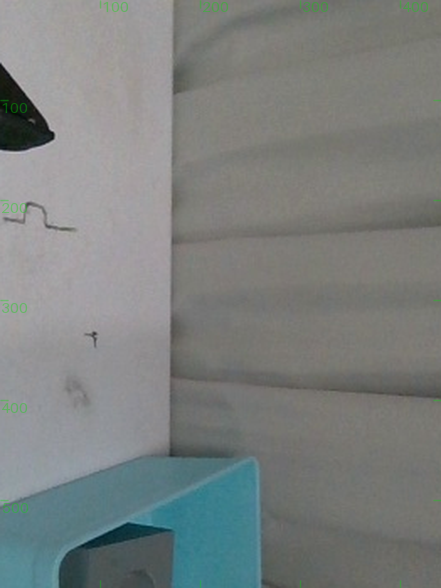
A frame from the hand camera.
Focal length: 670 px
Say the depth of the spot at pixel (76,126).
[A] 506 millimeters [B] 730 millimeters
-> A
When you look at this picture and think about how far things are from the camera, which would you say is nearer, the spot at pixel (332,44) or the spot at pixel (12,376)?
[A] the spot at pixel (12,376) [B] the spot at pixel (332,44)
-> A
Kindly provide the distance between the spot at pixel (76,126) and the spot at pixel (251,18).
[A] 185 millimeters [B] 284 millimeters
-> A
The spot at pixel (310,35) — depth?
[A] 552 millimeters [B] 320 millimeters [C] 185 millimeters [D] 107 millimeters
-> A
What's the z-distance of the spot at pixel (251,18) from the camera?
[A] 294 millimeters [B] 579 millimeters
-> B
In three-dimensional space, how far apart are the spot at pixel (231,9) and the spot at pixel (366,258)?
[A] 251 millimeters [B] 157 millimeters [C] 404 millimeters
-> A
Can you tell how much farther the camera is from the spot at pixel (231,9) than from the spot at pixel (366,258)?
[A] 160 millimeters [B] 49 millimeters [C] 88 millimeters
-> C
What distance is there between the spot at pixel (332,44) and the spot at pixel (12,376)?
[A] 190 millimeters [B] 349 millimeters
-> B
